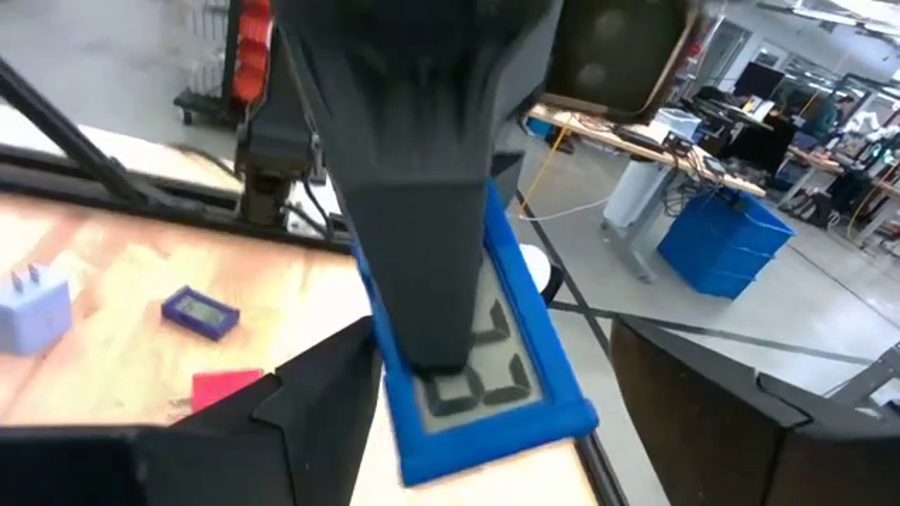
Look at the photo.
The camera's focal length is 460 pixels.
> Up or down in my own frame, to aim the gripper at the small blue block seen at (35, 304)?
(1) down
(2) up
1
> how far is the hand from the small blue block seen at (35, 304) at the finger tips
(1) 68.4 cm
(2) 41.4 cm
2
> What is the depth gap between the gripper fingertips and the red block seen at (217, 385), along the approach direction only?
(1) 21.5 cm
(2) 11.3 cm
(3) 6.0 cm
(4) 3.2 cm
1
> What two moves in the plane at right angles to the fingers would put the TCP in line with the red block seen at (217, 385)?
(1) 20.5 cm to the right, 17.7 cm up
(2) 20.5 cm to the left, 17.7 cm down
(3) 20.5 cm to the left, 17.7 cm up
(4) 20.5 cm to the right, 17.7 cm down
2
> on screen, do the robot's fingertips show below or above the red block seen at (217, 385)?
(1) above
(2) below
1
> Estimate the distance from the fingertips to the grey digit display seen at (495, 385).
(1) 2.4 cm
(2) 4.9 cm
1
